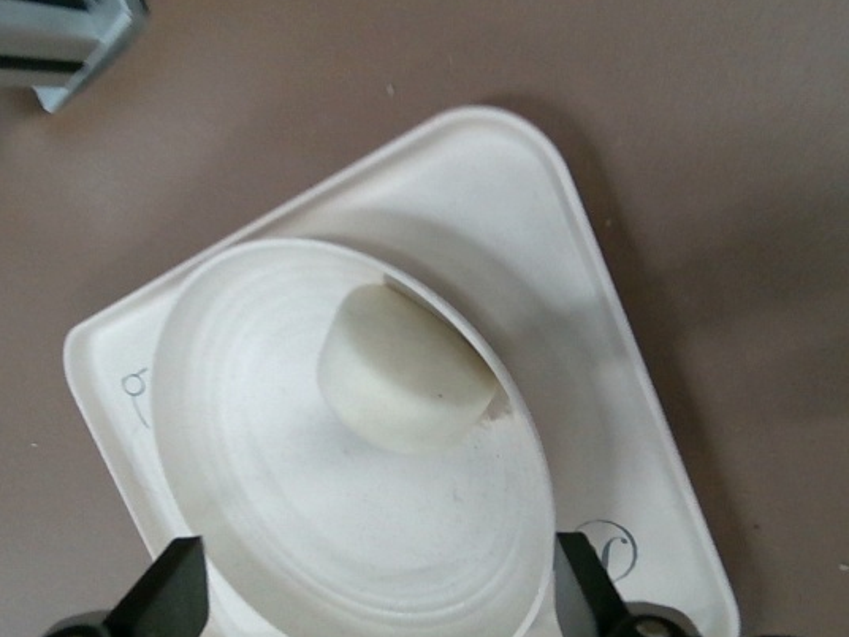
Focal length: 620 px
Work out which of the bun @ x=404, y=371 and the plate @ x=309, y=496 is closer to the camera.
The bun, I think.

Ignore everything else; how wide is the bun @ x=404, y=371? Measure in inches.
2.5 inches or so.

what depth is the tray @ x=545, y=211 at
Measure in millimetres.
Its depth is about 207 millimetres.

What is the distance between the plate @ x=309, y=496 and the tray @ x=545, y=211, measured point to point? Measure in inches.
Around 7.1 inches, point to point.

